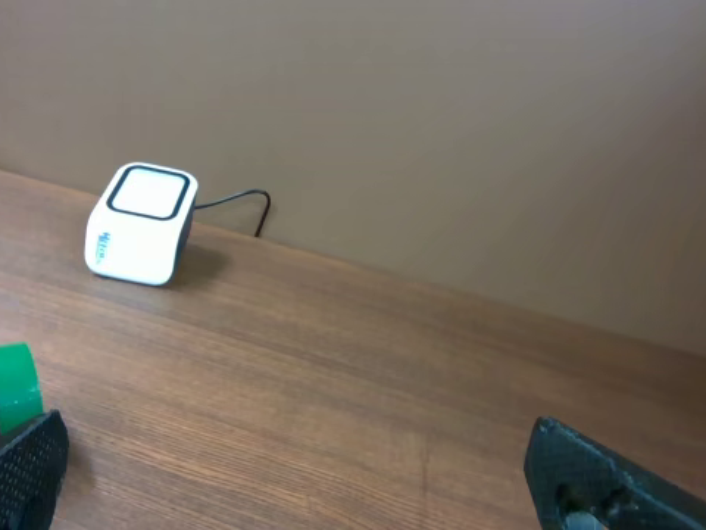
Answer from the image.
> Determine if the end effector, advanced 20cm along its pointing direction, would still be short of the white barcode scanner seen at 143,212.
Yes
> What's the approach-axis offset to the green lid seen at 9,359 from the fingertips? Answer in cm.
That'd be 13.8cm.
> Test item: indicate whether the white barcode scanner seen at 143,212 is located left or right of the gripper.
left
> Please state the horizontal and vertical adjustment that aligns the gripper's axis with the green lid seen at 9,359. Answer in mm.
Move 156mm left and 82mm down.
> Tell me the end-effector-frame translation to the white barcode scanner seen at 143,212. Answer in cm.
Move 15.5cm left, 7.9cm down and 37.7cm forward.
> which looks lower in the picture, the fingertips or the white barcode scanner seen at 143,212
The fingertips are lower in the picture.
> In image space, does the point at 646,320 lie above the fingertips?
Yes.
